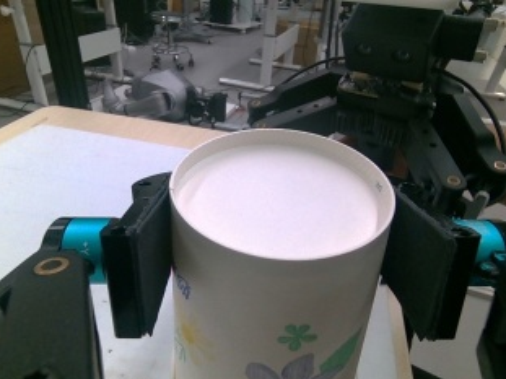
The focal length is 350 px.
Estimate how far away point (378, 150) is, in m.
0.200
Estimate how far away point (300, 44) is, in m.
3.075
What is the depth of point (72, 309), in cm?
5.7
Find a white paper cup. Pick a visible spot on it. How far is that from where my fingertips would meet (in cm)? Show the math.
Where the fingertips would meet: pixel (273, 214), depth ≈ 11.2 cm
White paper cup: pixel (282, 199), depth ≈ 9.0 cm
Ahead = object depth - fingertip depth = 9.0 - 11.2 = -2.2 cm
Right of the fingertips ≈ 0.0 cm
Down from the fingertips ≈ -0.5 cm
Distance = sqrt(ahead^2 + right^2 + down^2) = sqrt((-2.2)^2 + 0.0^2 + (-0.5)^2) = 2.3 cm
